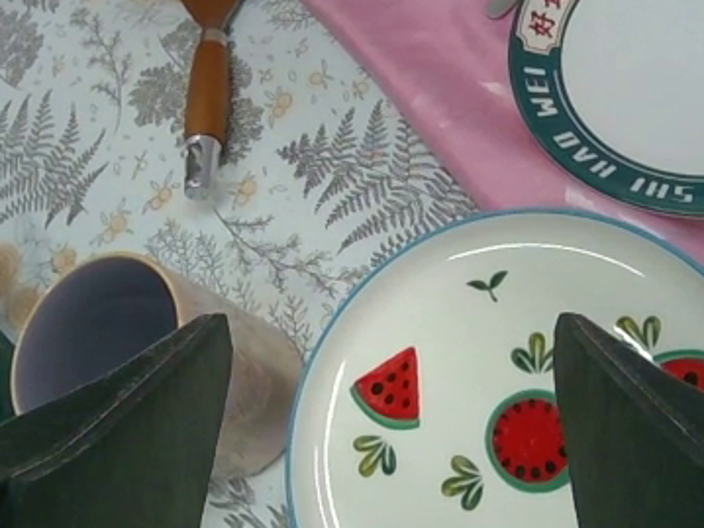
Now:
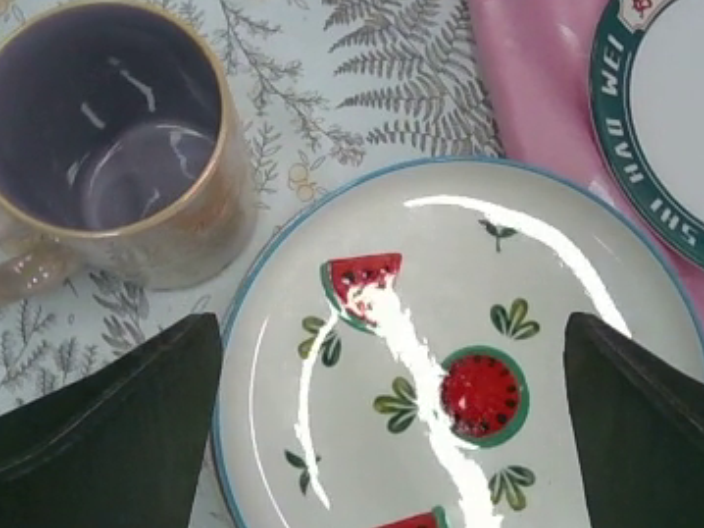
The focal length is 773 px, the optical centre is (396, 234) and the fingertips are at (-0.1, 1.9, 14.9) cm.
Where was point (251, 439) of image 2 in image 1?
out of view
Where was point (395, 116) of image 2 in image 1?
[386, 235]
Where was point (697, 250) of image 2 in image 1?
[697, 204]
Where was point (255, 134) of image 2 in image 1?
[284, 309]
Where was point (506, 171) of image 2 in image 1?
[474, 227]
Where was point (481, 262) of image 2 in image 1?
[485, 317]
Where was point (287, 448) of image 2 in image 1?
out of view
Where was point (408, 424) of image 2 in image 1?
[480, 496]
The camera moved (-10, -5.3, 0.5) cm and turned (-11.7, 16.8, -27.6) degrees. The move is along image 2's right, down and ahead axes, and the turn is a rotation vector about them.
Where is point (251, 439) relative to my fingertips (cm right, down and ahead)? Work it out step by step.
Match in image 1: out of view, so can't triangulate
Depth by eye ≈ 30.4 cm
Right of the camera = (x - centre x) × depth / focal length = (251 - 396) × 30.4 / 773 = -5.7 cm
Down from the camera = (y - centre y) × depth / focal length = (439 - 234) × 30.4 / 773 = 8.1 cm
Offset = (right, down, depth) - fingertips = (-5.7, 8.1, 30.4) - (-0.1, 1.9, 14.9) = (-5.6, 6.2, 15.5) cm
Between the fingers? no
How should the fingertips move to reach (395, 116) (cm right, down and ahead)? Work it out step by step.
Match in image 1: (386, 235)
Lens distortion: small
Without the rotation = (386, 235) rotated by (11.7, -16.8, 27.6) degrees = (198, 15)
Disparity in x = 198 - 395 = -197 px
Pixels from centre = 198 - 396 = -198 px
Depth = (focal length × move right - pixels from centre × move ahead) / disparity = (773 × (-10) - (-198) × 0.5) / (-197) = (-7730 - (-99)) / (-197) = -7631 / (-197) = 38.7 cm
Right of the camera = (x - centre x) × depth / focal length = (395 - 396) × 38.7 / 773 = -0.1 cm
Down from the camera = (y - centre y) × depth / focal length = (116 - 234) × 38.7 / 773 = -5.9 cm
Offset = (right, down, depth) - fingertips = (-0.1, -5.9, 38.7) - (-0.1, 1.9, 14.9) = (0.0, -7.8, 23.8) cm
Between the fingers? no
